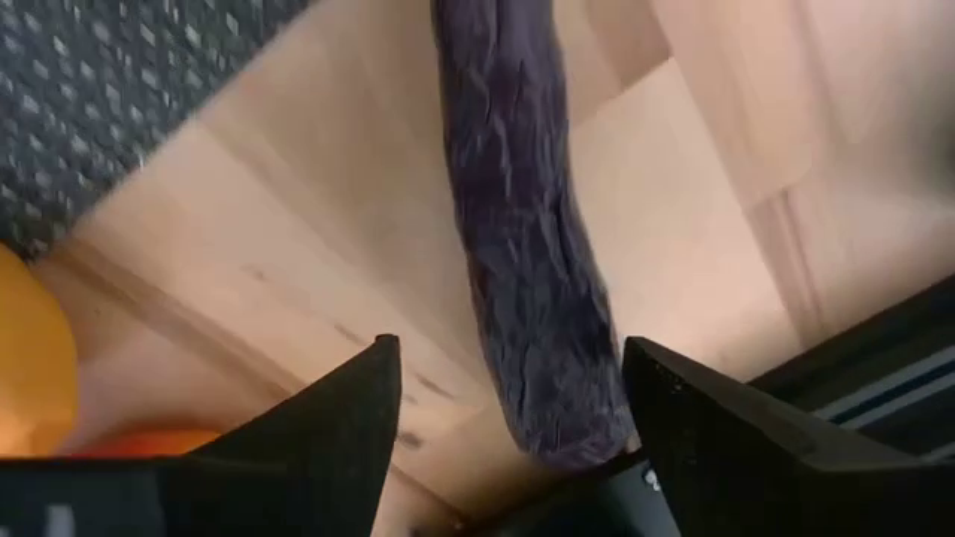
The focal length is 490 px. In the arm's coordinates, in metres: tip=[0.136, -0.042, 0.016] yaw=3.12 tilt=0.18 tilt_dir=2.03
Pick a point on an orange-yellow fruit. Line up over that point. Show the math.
Orange-yellow fruit: pixel (38, 348)
Where the gripper would land: (499, 281)
Error right in the picture ≈ -0.104 m
Error up in the picture ≈ 0.005 m (measured in the arm's xy plane; from this camera angle, the point appears below the landing spot)
Picture right, in the arm's axes = (cos(yaw), sin(yaw)) = (cos(3.12), sin(3.12)) = (-1.000, 0.022)
Picture up, in the arm's axes = (-sin(yaw), cos(yaw)) = (-0.022, -1.000)
Move = error right * picture right + error up * picture up = -0.104 * (-1.000, 0.022) + 0.005 * (-0.022, -1.000) = (0.104, -0.007) m
New position = tip + move = (0.136, -0.042) + (0.104, -0.007) = (0.240, -0.049) m
Length of the move = sqrt(0.104^2 + (-0.007)^2) = 0.104 m
Already lined up (within 0.02 m)? 0.104 >= 0.02, so no
